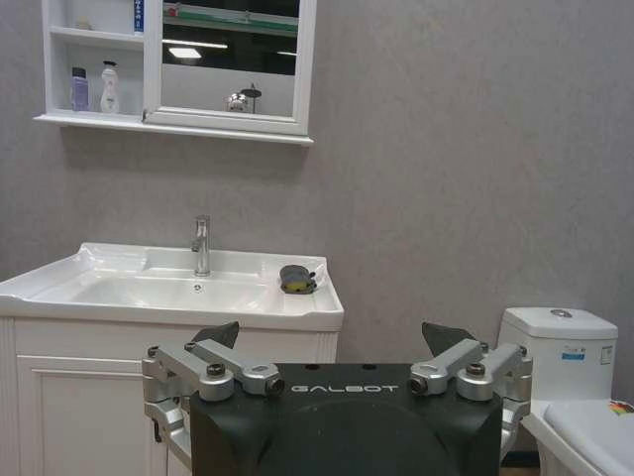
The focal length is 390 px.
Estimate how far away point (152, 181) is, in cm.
124.9
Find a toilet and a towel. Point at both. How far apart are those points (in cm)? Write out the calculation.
Toilet: pixel (555, 342), depth ≈ 127.1 cm
Towel: pixel (295, 279), depth ≈ 114.4 cm
Gap across the image ≈ 88.2 cm
Depth gap = 127.1 − 114.4 = 12.7 cm
Total distance = √(gap across the image² + depth gap²) = √(88.2² + 12.7²) = 89.1 cm
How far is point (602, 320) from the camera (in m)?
1.355
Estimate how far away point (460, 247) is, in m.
1.375
